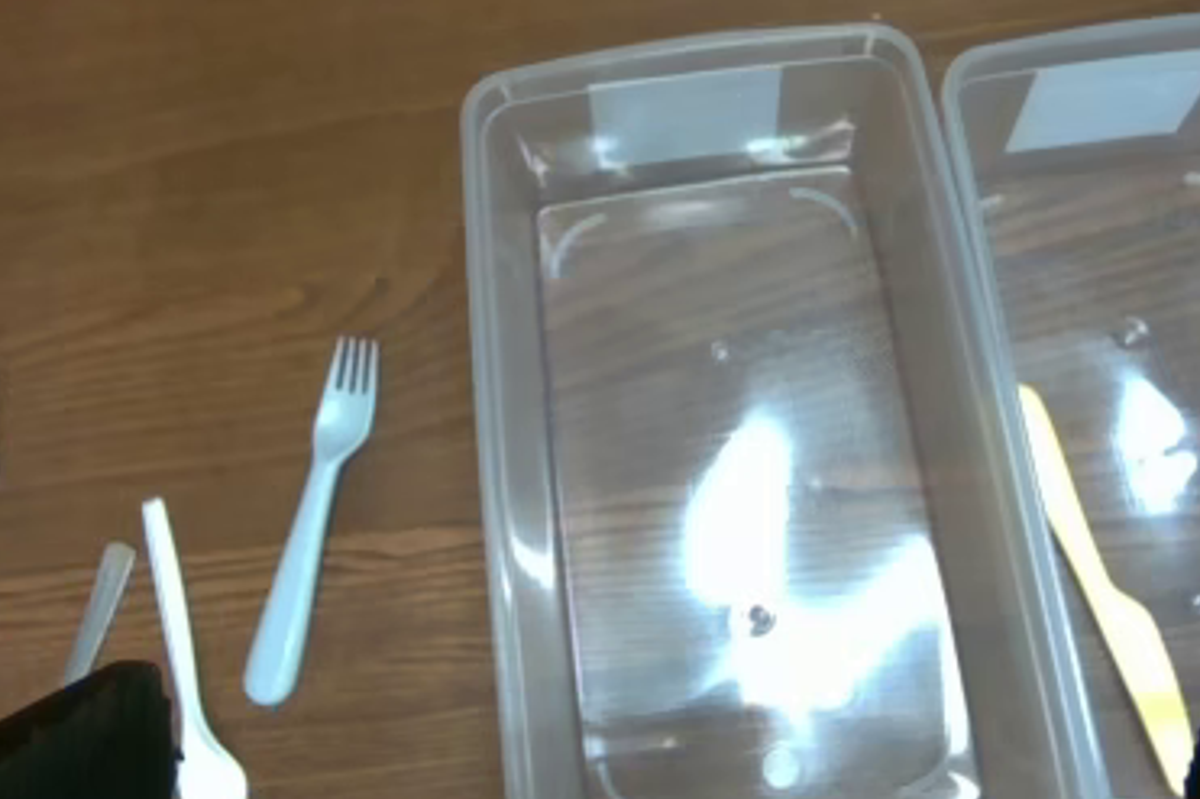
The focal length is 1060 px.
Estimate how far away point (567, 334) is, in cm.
48.9
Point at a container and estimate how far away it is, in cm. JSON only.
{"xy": [797, 732], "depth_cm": 42.9}
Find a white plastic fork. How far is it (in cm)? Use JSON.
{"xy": [344, 418], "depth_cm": 47.5}
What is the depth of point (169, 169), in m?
0.526
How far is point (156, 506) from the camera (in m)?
0.469
